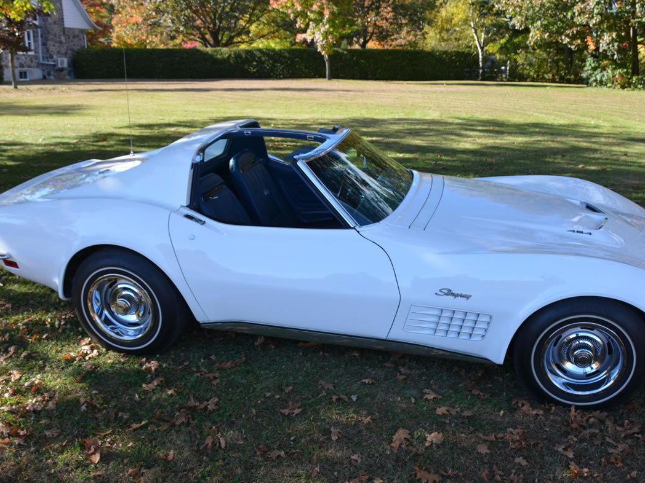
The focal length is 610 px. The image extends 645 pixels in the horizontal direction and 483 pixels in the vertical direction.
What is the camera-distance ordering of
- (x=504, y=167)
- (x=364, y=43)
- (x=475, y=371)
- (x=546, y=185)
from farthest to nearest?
(x=364, y=43)
(x=504, y=167)
(x=546, y=185)
(x=475, y=371)

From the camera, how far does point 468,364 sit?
12.6ft

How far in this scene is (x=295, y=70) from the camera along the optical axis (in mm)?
39900

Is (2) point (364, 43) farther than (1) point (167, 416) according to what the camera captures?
Yes

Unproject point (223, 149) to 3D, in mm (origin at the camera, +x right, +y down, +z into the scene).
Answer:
(-714, -673, 4451)

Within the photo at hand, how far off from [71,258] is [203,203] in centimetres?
89

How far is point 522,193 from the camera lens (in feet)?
14.3

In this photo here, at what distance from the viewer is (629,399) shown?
132 inches

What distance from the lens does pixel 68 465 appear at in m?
3.05

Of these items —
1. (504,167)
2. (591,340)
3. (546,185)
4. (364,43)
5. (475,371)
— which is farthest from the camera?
(364,43)

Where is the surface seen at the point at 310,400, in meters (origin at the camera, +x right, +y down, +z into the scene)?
(-0.07, 0.93, 3.53)

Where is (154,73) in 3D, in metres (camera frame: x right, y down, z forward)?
(-10.73, -10.81, 39.61)

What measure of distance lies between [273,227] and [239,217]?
0.48m

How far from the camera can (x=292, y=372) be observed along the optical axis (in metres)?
3.80

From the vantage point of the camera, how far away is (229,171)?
14.0ft

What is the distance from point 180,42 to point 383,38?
15.6 meters

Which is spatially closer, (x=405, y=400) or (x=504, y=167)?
(x=405, y=400)

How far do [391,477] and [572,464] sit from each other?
0.90 meters

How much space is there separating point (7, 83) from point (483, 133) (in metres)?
27.7

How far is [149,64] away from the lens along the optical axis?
39.4 meters

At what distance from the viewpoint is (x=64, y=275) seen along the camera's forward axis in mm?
3966

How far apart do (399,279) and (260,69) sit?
38.3 metres
